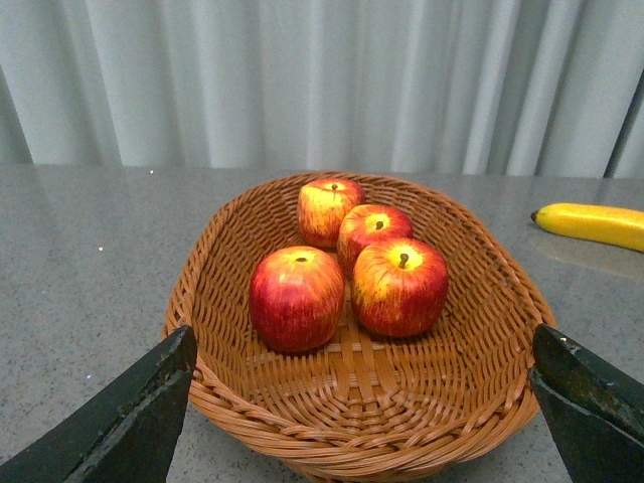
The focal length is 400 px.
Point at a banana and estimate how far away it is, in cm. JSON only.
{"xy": [611, 225], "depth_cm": 44.9}
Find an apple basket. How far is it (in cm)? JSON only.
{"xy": [363, 408], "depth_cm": 24.7}
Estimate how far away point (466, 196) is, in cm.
58.4
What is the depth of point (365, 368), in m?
0.274
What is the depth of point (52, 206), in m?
0.528
